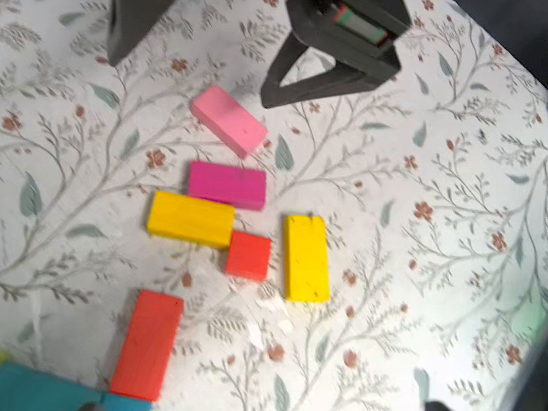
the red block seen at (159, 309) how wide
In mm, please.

roughly 29 millimetres

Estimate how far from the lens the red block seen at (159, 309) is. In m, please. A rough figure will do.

roughly 0.24 metres

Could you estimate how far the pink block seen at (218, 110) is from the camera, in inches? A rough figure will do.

roughly 12 inches

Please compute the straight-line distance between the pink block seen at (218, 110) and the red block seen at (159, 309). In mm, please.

roughly 153 millimetres

